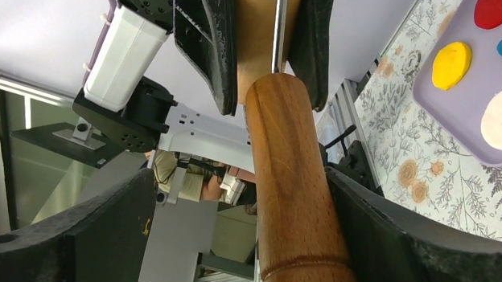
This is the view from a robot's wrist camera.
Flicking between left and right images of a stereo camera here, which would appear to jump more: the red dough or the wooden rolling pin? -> the wooden rolling pin
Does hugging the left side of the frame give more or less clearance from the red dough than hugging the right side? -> more
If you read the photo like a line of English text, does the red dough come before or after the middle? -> after
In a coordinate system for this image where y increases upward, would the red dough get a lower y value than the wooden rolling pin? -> no
